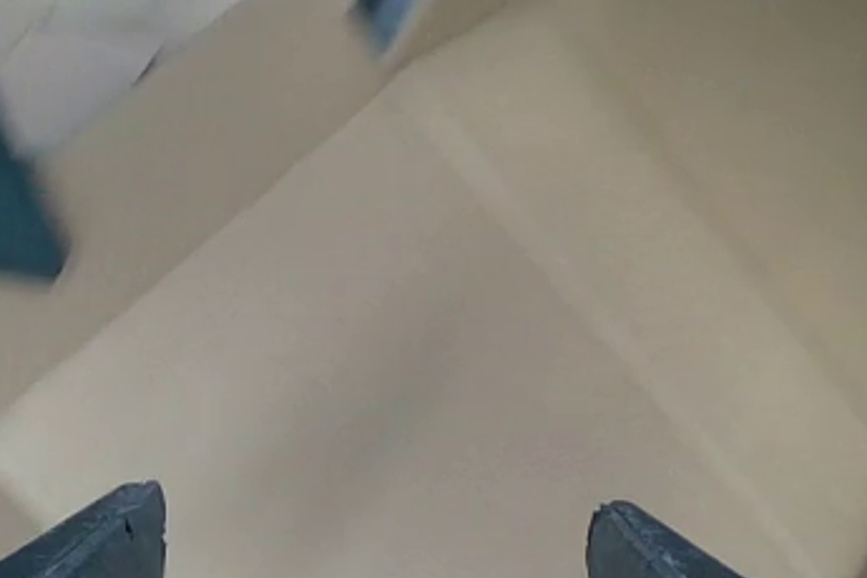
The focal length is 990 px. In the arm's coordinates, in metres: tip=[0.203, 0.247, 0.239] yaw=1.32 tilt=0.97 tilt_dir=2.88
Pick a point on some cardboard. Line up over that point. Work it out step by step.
Cardboard: at (697, 219)
Spot straight below the gripper: (374, 501)
Error right in the picture ≈ 0.121 m
Error up in the picture ≈ 0.106 m
Picture right, in the arm's axes = (cos(yaw), sin(yaw)) = (cos(1.32), sin(1.32)) = (0.248, 0.969)
Picture up, in the arm's axes = (-sin(yaw), cos(yaw)) = (-0.969, 0.248)
Move = error right × picture right + error up × picture up = 0.121 × (0.248, 0.969) + 0.106 × (-0.969, 0.248) = (-0.073, 0.144) m
Target = tip + move = (0.203, 0.247) + (-0.073, 0.144) = (0.130, 0.391) m
Distance to move = √((-0.073)² + 0.144²) = 0.161 m
Lined up before moving (within 0.02 m)? 0.161 ≥ 0.02, so no
